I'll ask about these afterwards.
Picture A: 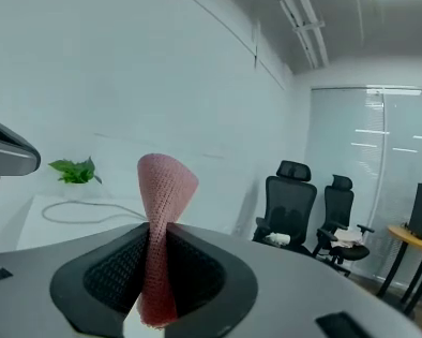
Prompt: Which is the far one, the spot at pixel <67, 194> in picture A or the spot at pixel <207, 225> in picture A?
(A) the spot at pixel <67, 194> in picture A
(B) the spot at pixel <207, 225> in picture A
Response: (B) the spot at pixel <207, 225> in picture A

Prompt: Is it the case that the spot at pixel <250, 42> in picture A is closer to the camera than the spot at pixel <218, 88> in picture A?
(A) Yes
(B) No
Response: (B) No

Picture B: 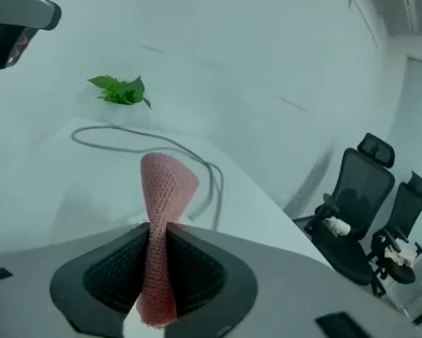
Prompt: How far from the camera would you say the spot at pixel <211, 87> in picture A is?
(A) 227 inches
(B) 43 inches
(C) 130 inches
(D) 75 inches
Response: (B) 43 inches

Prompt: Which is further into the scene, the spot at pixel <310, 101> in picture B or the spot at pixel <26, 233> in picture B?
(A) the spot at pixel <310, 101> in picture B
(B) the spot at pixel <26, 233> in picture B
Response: (A) the spot at pixel <310, 101> in picture B

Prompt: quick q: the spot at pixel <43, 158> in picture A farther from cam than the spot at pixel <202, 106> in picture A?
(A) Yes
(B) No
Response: (B) No

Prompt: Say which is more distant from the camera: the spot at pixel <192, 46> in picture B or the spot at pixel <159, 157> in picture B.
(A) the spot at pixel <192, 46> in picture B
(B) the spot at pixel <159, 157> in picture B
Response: (A) the spot at pixel <192, 46> in picture B

